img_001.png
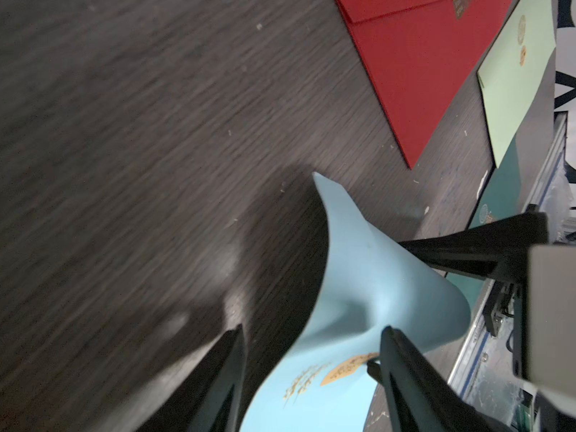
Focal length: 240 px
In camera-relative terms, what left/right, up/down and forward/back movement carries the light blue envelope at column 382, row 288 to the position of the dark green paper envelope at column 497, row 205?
right by 19.9 centimetres, then up by 3.3 centimetres, then forward by 19.4 centimetres

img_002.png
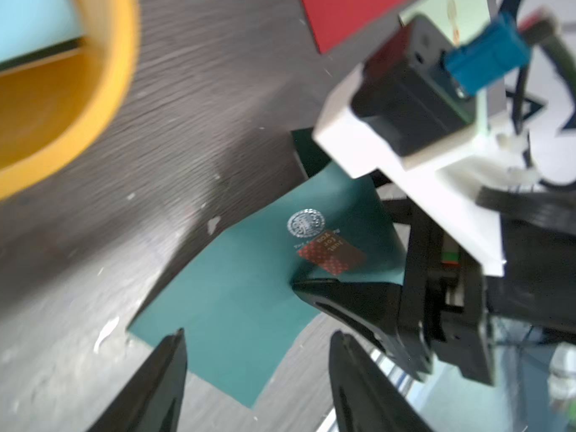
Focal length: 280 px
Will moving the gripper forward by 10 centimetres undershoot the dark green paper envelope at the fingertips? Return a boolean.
false

